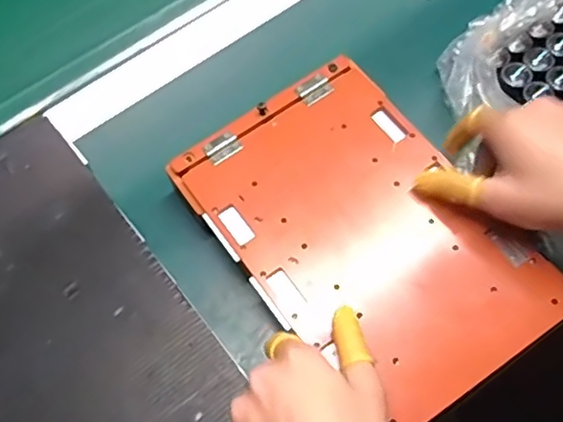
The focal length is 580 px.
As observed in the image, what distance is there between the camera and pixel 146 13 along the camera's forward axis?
1120 millimetres

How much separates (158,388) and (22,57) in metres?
0.884

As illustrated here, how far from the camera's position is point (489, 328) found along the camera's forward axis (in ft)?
1.213

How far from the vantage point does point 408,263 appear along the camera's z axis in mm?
389

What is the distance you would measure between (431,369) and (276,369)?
0.111 m

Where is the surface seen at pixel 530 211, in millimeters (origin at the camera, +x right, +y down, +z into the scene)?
(150, 1, 362)

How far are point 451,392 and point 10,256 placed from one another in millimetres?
327

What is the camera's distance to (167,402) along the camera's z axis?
0.379 meters

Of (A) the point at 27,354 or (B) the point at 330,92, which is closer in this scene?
(A) the point at 27,354

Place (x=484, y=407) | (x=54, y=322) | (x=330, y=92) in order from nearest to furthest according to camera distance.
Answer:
(x=54, y=322), (x=330, y=92), (x=484, y=407)

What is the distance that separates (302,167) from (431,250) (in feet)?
0.351

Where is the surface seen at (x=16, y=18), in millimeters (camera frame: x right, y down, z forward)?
(-469, -339, 1037)

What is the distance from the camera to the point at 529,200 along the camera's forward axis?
1.183 feet

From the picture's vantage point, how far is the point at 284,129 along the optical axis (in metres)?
0.438

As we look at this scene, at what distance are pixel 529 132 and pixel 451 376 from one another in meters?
0.155

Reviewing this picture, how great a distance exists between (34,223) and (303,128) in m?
0.217

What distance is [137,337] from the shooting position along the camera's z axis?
1.315 feet

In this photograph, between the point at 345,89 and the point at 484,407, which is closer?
the point at 345,89

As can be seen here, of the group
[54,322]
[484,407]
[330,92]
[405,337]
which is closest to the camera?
[405,337]

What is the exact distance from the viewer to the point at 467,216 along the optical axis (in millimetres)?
397

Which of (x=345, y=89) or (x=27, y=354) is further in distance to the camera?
(x=345, y=89)

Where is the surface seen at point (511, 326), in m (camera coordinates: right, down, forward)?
(0.144, 0.073, 0.368)

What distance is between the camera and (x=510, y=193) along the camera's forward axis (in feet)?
1.197
